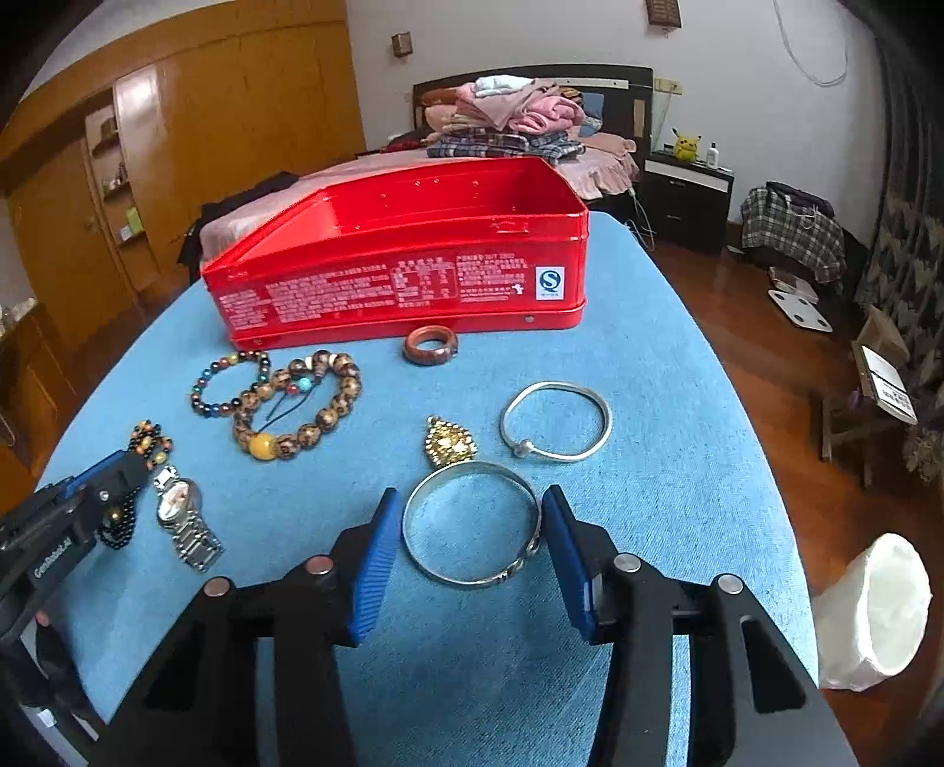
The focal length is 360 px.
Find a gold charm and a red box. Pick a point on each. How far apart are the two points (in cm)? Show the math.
Gold charm: at (450, 443), depth ≈ 14.5 cm
Red box: at (477, 243), depth ≈ 16.5 cm
Gap across the image ≈ 9.4 cm
Depth gap = 16.5 - 14.5 = 2.0 cm
Total distance = √(gap across the image² + depth gap²) = √(9.4² + 2.0²) = 9.6 cm
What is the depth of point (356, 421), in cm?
16.4
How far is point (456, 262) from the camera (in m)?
0.174
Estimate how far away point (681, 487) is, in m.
0.121
